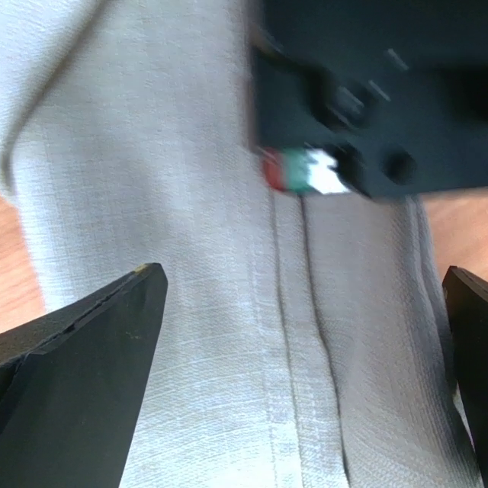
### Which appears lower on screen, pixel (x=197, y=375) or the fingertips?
pixel (x=197, y=375)

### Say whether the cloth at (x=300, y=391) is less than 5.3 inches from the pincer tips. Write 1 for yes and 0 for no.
1

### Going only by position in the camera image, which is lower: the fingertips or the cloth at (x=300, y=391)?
the cloth at (x=300, y=391)

